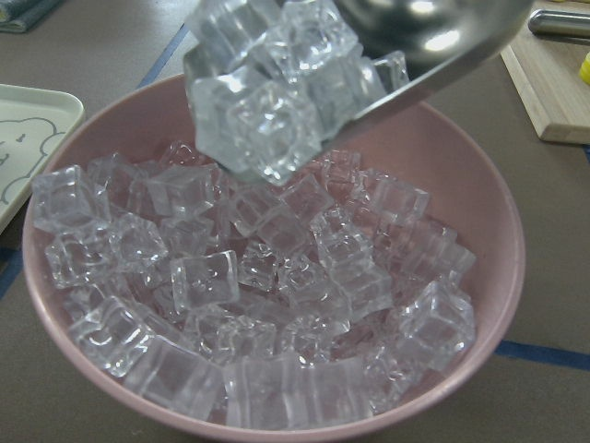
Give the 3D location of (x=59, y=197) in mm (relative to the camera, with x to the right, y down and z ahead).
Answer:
(-94, -10, 171)

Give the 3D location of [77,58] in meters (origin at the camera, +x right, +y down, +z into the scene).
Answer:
(-0.210, -0.160, 0.413)

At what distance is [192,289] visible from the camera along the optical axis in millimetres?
184

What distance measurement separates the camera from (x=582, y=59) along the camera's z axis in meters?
0.44

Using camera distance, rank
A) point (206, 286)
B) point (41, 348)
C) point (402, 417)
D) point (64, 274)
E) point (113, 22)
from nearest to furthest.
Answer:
point (402, 417)
point (64, 274)
point (206, 286)
point (41, 348)
point (113, 22)

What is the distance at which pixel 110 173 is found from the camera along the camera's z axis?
199 millimetres

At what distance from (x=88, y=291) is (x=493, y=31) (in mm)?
181

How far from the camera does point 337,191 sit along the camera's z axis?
0.827ft

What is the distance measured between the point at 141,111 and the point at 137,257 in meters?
0.09

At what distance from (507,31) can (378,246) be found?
4.64 inches

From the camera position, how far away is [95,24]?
459 mm

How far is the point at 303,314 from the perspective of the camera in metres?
0.21

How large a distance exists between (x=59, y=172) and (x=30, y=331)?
0.11m

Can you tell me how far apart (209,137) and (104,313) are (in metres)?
0.07

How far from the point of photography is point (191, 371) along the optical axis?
0.14 m

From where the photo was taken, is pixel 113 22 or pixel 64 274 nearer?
pixel 64 274

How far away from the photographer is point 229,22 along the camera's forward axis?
14.6 centimetres

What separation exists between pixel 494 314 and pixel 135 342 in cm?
13.0

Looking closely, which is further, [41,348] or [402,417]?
[41,348]

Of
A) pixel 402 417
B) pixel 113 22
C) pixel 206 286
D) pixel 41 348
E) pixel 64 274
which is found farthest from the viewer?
pixel 113 22

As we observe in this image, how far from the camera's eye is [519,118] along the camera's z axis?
0.39 metres

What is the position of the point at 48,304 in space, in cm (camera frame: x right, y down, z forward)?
(-8.3, 2.7, 14.3)

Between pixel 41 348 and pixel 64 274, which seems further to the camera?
pixel 41 348
